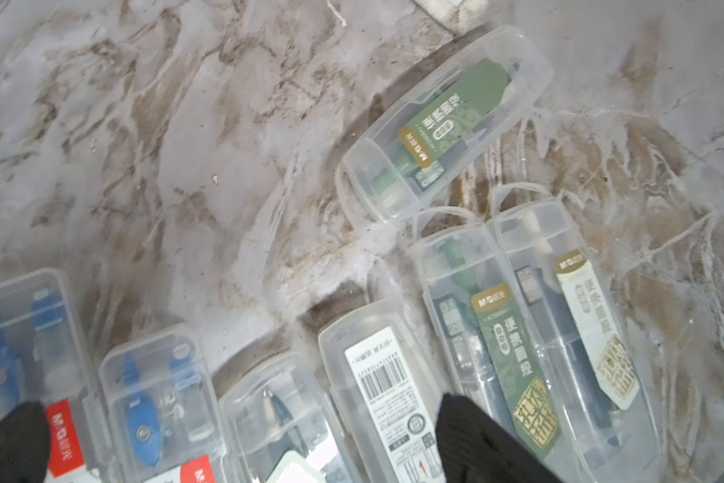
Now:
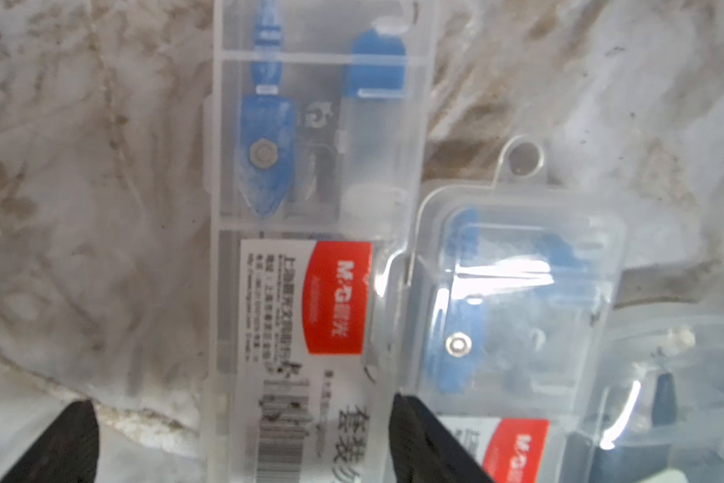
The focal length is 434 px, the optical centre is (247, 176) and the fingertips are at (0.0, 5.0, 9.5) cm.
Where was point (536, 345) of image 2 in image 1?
[180, 414]
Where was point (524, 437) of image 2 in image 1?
[199, 472]
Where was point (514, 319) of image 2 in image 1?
[160, 405]
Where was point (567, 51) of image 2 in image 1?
[156, 260]
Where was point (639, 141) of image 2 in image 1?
[212, 284]
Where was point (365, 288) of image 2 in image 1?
[73, 425]
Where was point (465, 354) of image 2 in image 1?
[148, 437]
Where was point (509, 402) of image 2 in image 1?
[182, 454]
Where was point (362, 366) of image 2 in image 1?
[88, 471]
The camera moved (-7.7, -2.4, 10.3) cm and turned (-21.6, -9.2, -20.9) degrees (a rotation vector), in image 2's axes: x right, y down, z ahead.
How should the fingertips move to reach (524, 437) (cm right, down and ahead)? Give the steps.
Same point in image 1: (199, 472)
Lens distortion: small
With the camera's turn undone = (199, 472) rotated by (21.6, 9.2, 20.9) degrees = (211, 256)
Shift in x = 211 - 524 = -313 px
Pixels from centre = 211 - 247 = -36 px
Depth = (focal length × move right - pixels from centre × move ahead) / shift = (434 × (-7.7) - (-36) × 10.3) / (-313) = (-3341.8 - (-370.8)) / (-313) = -2971 / (-313) = 9.5 cm
Right of the camera ≈ 6.1 cm
Down from the camera ≈ 5.3 cm
Offset = (right, down, depth) - fingertips = (6.1, 5.3, 9.5) - (0.0, 5.0, 9.5) = (6.1, 0.3, 0.0) cm
Between the fingers? no
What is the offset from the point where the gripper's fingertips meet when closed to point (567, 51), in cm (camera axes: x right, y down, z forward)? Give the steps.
Same point in image 1: (156, 260)
Lens distortion: small
With the camera's turn undone = (156, 260) rotated by (21.6, 9.2, 20.9) degrees = (232, 72)
Shift in x = 232 - 567 = -335 px
Pixels from centre = 232 - 247 = -15 px
Depth = (focal length × move right - pixels from centre × move ahead) / shift = (434 × (-7.7) - (-15) × 10.3) / (-335) = (-3341.8 - (-154.5)) / (-335) = -3187.3 / (-335) = 9.5 cm
Right of the camera = (x - centre x) × depth / focal length = (567 - 247) × 9.5 / 434 = 7.0 cm
Down from the camera = (y - centre y) × depth / focal length = (51 - 176) × 9.5 / 434 = -2.7 cm
Offset = (right, down, depth) - fingertips = (7.0, -2.7, 9.5) - (0.0, 5.0, 9.5) = (7.0, -7.7, 0.0) cm
Between the fingers? no
